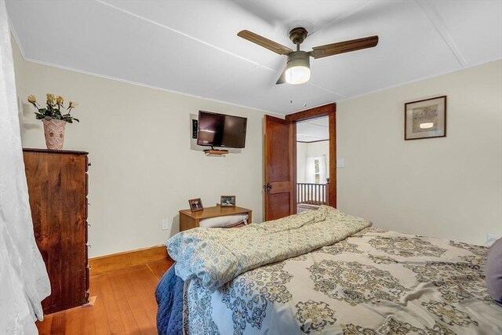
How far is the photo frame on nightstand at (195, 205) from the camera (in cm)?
303.5
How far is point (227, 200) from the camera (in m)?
3.336
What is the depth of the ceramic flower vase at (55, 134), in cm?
182.4
